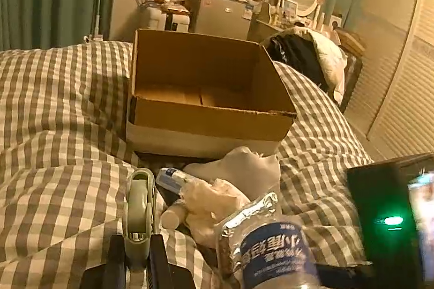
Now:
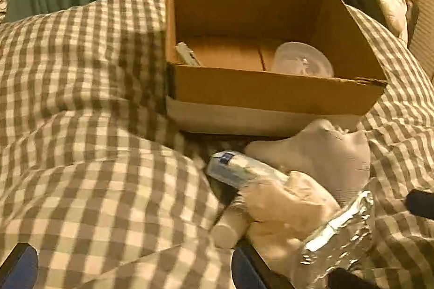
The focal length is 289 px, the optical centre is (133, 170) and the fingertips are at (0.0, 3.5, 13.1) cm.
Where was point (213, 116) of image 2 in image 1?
[161, 139]
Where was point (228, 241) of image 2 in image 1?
[173, 223]
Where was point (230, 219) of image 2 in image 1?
[174, 209]
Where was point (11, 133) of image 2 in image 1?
[1, 143]
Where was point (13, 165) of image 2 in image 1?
[4, 168]
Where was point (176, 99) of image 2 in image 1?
[134, 123]
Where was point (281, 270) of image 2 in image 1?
[209, 244]
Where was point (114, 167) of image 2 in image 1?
[92, 169]
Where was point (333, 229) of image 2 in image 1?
[244, 215]
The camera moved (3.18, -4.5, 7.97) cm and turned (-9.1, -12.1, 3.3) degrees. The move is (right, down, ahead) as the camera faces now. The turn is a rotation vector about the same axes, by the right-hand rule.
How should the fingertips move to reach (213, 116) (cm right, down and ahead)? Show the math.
Match in image 1: (161, 139)
Lens distortion: too large to triangulate
Depth by eye ~ 25.4 cm
Right of the camera ~ 7.3 cm
Down from the camera ~ -4.9 cm
From the fingertips = (right, down, depth) - fingertips = (7.3, -4.9, 25.4) - (0.0, 3.5, 13.1) = (7.3, -8.4, 12.3) cm
Is that point where the fingertips would close? no
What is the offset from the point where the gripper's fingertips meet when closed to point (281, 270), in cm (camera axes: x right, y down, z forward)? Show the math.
Match in image 1: (209, 244)
Lens distortion: too large to triangulate
Depth by eye ~ 15.3 cm
Right of the camera ~ 9.1 cm
Down from the camera ~ 6.2 cm
From the fingertips = (right, down, depth) - fingertips = (9.1, 6.2, 15.3) - (0.0, 3.5, 13.1) = (9.1, 2.7, 2.2) cm
Is that point where the fingertips would close? no
